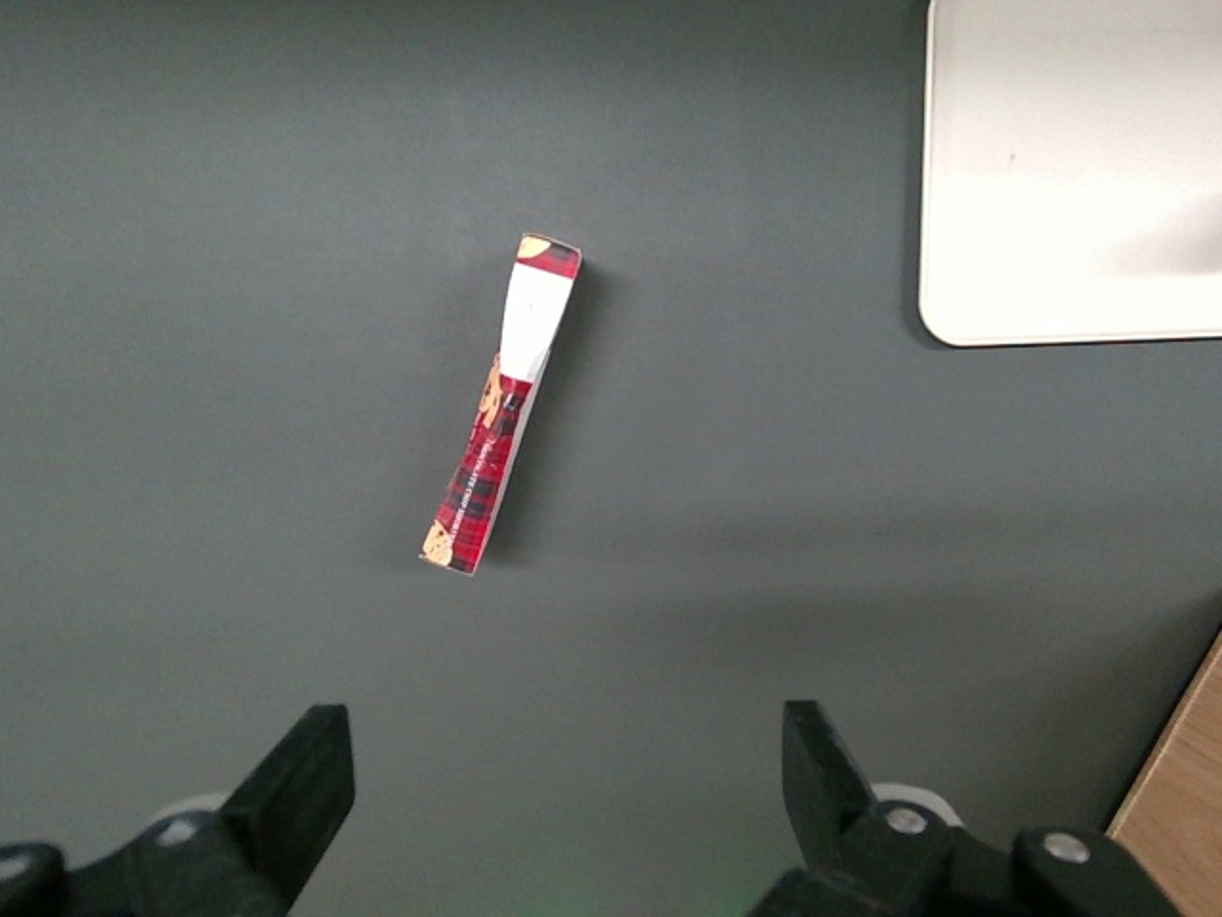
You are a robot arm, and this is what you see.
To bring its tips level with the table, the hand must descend 42.3 centimetres.
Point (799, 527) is 0.0 centimetres above the table.
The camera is 57.4 centimetres above the table.
